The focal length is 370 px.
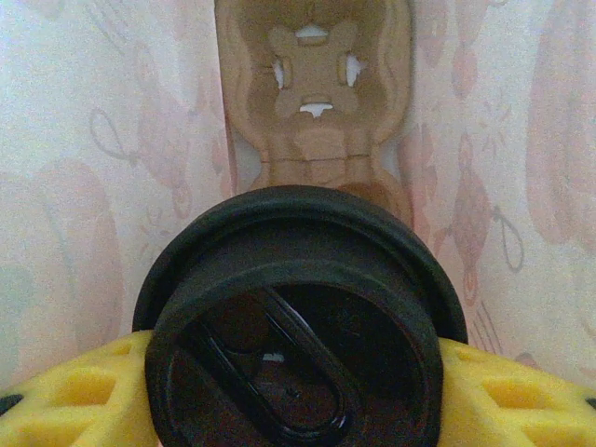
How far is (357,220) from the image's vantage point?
82 mm

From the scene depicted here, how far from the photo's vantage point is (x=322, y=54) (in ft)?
0.74

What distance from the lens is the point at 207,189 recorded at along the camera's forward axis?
17.7 cm

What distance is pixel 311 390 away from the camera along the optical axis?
0.269 ft

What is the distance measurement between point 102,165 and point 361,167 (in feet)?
0.50

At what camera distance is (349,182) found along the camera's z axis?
0.736 ft

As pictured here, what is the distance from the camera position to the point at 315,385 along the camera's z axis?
3.22 inches

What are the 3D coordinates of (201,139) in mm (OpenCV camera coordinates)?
(-47, -38, 172)

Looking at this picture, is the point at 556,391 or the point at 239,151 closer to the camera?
the point at 556,391

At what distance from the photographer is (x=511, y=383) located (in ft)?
0.22

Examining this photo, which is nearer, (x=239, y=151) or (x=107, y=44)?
(x=107, y=44)

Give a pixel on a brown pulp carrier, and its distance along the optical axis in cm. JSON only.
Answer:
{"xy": [316, 84], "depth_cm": 22.9}

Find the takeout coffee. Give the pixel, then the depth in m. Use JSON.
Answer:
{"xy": [296, 280], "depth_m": 0.069}

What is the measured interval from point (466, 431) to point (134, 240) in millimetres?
105

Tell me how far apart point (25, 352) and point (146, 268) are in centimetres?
5.0

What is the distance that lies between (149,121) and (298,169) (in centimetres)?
10.7

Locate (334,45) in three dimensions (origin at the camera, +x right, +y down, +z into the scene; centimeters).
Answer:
(2.0, -10.8, 22.3)

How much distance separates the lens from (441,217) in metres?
0.18
